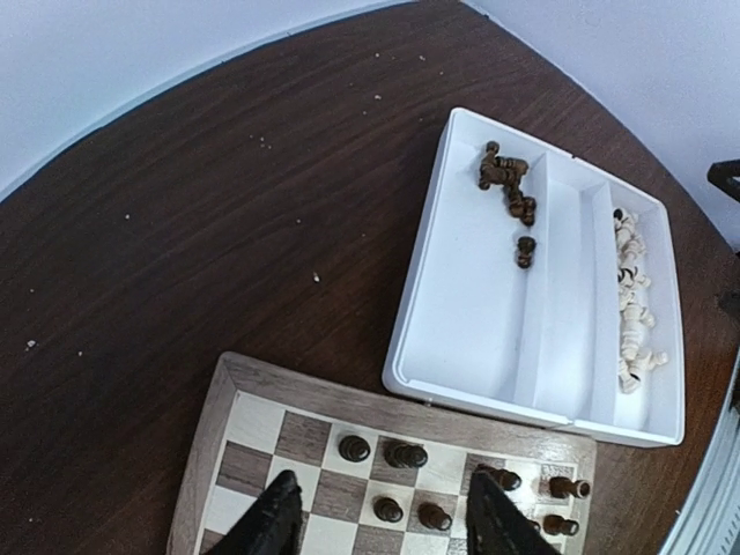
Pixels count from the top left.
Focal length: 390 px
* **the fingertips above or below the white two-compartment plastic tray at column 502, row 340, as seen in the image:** below
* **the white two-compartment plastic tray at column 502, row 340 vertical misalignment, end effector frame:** down 7cm
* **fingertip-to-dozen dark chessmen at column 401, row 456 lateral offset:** right 1cm
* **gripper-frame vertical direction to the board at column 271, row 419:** down
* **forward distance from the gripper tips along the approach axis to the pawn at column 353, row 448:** 10cm
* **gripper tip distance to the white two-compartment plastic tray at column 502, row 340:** 23cm
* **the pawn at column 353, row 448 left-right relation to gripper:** left
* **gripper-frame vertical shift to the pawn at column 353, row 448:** down 9cm
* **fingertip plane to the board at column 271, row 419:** 11cm
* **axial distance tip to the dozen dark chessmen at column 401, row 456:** 10cm
